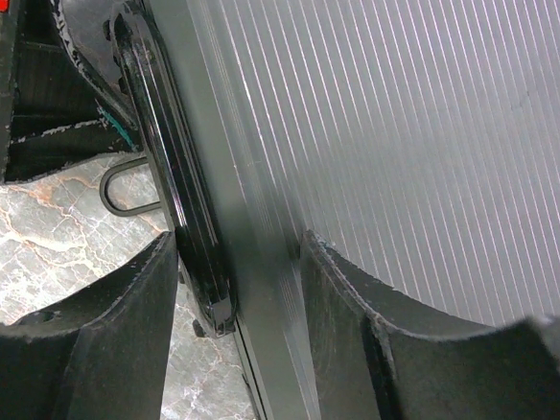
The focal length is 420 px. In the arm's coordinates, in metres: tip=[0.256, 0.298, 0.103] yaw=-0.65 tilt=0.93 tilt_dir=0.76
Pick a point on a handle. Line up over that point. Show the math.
Handle: pixel (169, 200)
Spot straight below the gripper: (239, 237)
Error right in the image ≈ -0.024 m
Error up in the image ≈ 0.013 m
Image right, in the arm's axes = (cos(yaw), sin(yaw)) = (cos(-0.65), sin(-0.65)) = (0.796, -0.605)
Image up, in the arm's axes = (-sin(yaw), cos(yaw)) = (0.605, 0.796)
Move = error right * image right + error up * image up = -0.024 * (0.796, -0.605) + 0.013 * (0.605, 0.796) = (-0.011, 0.025) m
New position = tip + move = (0.256, 0.298) + (-0.011, 0.025) = (0.245, 0.323) m
Distance to move = sqrt((-0.011)^2 + 0.025^2) = 0.027 m
Lined up before the move (within 0.02 m)? 0.027 >= 0.02, so no
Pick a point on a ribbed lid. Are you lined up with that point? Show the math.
Ribbed lid: pixel (433, 132)
Spot straight below the gripper: (239, 237)
Error right in the image ≈ 0.080 m
Error up in the image ≈ 0.041 m
Image right, in the arm's axes = (cos(yaw), sin(yaw)) = (cos(-0.65), sin(-0.65)) = (0.796, -0.605)
Image up, in the arm's axes = (-sin(yaw), cos(yaw)) = (0.605, 0.796)
Move = error right * image right + error up * image up = 0.080 * (0.796, -0.605) + 0.041 * (0.605, 0.796) = (0.088, -0.016) m
New position = tip + move = (0.256, 0.298) + (0.088, -0.016) = (0.344, 0.282) m
Distance to move = sqrt(0.088^2 + (-0.016)^2) = 0.089 m
Lined up (within 0.02 m)? 0.089 >= 0.02, so no
